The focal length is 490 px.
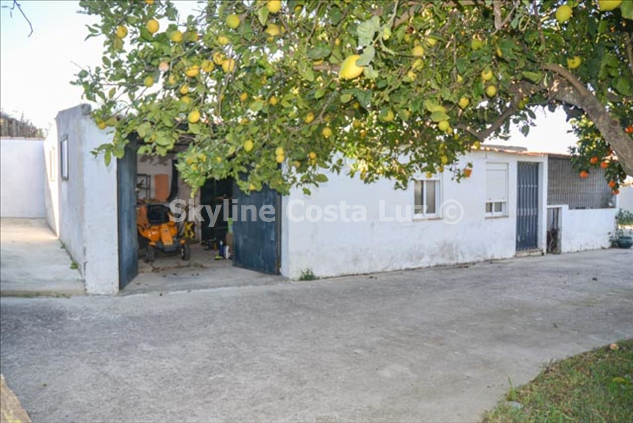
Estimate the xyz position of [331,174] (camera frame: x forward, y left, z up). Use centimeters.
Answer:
(1028, -31, 78)

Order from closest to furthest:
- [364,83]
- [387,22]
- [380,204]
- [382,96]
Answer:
1. [387,22]
2. [382,96]
3. [364,83]
4. [380,204]

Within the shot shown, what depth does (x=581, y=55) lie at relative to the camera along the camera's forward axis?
3.47m

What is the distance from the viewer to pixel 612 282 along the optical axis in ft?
33.1

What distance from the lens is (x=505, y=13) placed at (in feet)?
9.25

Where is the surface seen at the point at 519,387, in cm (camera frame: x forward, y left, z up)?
(447, -183, -159)

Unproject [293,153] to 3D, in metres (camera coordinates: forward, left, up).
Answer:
(3.55, 0.16, 0.41)

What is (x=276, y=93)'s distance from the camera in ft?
10.5

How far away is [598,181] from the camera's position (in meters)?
16.5

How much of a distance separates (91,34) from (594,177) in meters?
17.4

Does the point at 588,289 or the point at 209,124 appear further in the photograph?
the point at 588,289

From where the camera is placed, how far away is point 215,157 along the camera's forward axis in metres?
2.87

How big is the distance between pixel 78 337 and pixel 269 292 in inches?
136

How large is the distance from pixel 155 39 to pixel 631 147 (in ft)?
9.42

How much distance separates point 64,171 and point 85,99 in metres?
9.49

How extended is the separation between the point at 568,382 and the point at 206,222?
11458 mm

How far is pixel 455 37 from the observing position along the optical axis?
323cm

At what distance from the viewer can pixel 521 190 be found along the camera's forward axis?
46.5 feet

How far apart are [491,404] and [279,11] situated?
352cm

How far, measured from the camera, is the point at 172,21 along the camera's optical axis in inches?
101

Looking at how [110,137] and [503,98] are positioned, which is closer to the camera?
[503,98]

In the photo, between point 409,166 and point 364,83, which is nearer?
point 364,83

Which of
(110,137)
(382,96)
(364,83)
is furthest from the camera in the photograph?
(110,137)
